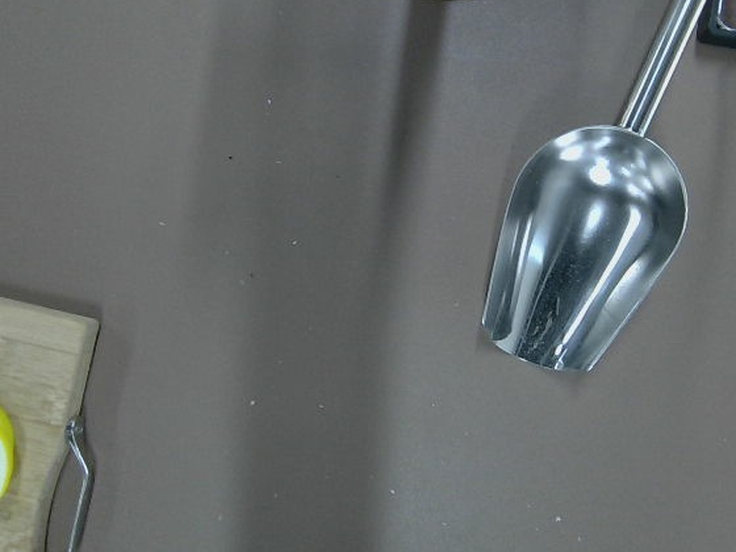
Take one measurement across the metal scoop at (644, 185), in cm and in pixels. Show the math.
Real size ≈ 8.4 cm
Endpoints: (564, 134), (688, 214)
Size in the image = √((688 − 564)² + (214 − 134)²) = 148 px
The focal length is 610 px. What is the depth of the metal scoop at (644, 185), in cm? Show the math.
Depth = focal length × real size ÷ size in the image = 610 × 8.4 ÷ 148 = 34.6 cm
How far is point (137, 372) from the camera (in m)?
0.385
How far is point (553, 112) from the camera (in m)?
0.387
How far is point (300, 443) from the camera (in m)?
0.381
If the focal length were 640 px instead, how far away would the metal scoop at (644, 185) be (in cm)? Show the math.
Depth = focal length × real size ÷ size in the image = 640 × 8.4 ÷ 148 = 36.3 cm
